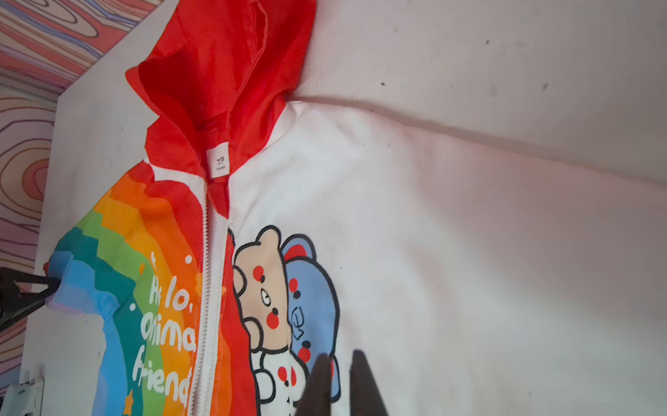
Along the optical axis, pixel x=126, y=358 is offset behind pixel x=242, y=164 by 6.9 centimetres.
Along the optical axis, pixel x=10, y=123 is offset behind pixel x=644, y=142 by 51.6 centimetres.
Along the optical axis, pixel x=169, y=27 is offset behind pixel x=403, y=284 by 15.1 centimetres.
The camera sees pixel x=163, y=400 at a depth of 30.8 centimetres.
Measured in 3D, the distance from pixel x=126, y=358 to pixel x=169, y=27 is 35.1 centimetres.
